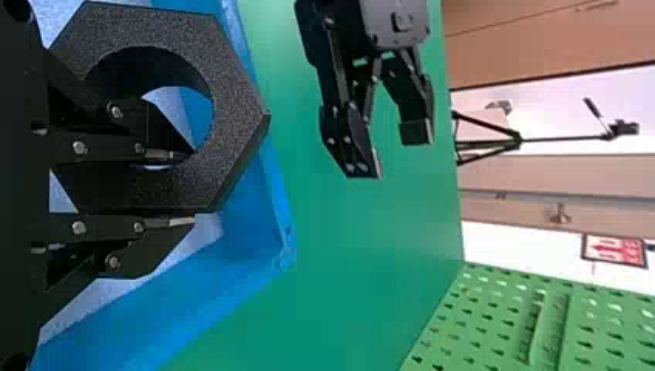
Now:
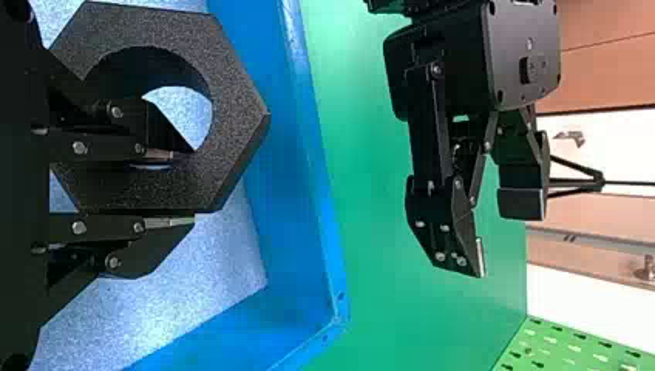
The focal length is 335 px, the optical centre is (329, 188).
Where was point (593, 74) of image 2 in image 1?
[514, 48]
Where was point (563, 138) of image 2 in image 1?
[493, 107]
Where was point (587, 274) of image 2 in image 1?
[514, 224]
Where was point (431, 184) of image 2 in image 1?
[335, 109]
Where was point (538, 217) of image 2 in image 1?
[425, 141]
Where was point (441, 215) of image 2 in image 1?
[343, 130]
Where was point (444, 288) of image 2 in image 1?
[386, 238]
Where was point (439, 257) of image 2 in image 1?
[349, 167]
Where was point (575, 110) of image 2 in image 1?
[501, 81]
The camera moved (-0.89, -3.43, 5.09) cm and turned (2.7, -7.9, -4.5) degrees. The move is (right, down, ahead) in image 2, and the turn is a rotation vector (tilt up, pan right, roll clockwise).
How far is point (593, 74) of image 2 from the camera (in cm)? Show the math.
Match in image 1: (514, 48)
Lens distortion: small
Without the rotation = (514, 48) rotated by (-2.7, 7.9, 4.5) degrees = (586, 72)
Shift in x = 586 − 593 = -7 px, too small to triangulate
Depth ≈ 201.9 cm
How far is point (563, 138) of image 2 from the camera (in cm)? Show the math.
Match in image 1: (493, 107)
Lens distortion: small
Without the rotation = (493, 107) rotated by (-2.7, 7.9, 4.5) degrees = (559, 133)
Shift in y = 133 − 138 = -5 px, too small to triangulate
Depth ≈ 215.8 cm
